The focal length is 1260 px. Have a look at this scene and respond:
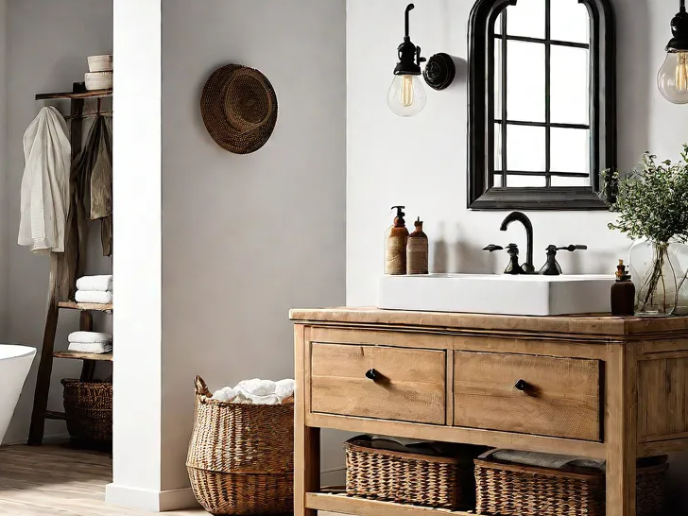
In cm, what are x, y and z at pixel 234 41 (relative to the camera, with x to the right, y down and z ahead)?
(-41, -82, 477)

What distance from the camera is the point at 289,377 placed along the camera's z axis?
5001 mm

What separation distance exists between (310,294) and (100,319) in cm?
178

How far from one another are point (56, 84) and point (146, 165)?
2075 millimetres

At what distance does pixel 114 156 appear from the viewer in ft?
15.6

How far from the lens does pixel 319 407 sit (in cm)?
403

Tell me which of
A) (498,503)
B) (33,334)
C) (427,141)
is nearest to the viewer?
(498,503)

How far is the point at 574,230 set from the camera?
4.05 m

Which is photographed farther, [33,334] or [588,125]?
[33,334]

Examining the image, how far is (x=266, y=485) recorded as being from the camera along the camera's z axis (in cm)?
441

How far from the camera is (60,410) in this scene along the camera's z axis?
21.3 feet

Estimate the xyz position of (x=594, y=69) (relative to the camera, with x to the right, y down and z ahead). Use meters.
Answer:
(0.78, -0.59, 3.96)

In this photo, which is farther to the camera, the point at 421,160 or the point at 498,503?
the point at 421,160

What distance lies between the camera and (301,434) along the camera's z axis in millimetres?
4097

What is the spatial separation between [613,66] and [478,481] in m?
1.35

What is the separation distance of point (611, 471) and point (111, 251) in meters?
3.50

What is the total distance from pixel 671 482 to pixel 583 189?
946 millimetres

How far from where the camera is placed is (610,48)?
12.9 ft

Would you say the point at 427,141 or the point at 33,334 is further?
the point at 33,334

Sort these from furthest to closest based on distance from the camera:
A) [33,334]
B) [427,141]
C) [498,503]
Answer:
[33,334]
[427,141]
[498,503]

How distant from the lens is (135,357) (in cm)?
462

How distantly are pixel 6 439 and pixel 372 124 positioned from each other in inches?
111

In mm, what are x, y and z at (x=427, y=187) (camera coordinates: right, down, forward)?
(295, -248, 4458)
